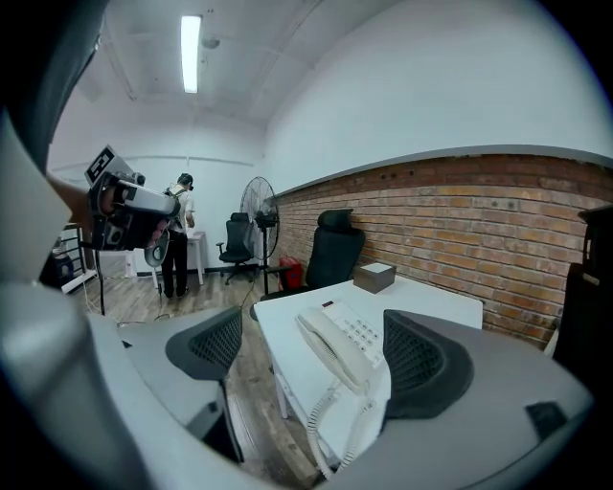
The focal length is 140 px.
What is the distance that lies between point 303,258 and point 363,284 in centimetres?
118.5

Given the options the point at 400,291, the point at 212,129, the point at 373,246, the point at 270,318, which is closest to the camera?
the point at 270,318

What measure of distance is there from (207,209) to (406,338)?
3.036 meters

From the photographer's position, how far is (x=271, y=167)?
90.36 inches

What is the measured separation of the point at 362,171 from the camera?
100.5 centimetres

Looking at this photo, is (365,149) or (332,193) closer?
(365,149)

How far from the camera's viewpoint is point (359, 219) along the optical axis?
106.6cm

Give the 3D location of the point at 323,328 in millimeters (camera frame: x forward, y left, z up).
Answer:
(283, -31, -184)

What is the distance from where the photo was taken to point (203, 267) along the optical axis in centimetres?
239.2

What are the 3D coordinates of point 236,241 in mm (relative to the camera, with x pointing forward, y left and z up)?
(2463, 1304, 17)

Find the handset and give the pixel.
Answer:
(335,352)

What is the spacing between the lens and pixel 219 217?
2.465 meters

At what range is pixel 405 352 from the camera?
0.060 m

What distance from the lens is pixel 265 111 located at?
2.212m

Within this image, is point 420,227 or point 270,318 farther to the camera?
point 420,227

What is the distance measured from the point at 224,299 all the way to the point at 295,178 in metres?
1.784

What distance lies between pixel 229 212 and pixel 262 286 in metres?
1.530

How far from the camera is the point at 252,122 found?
95.95 inches
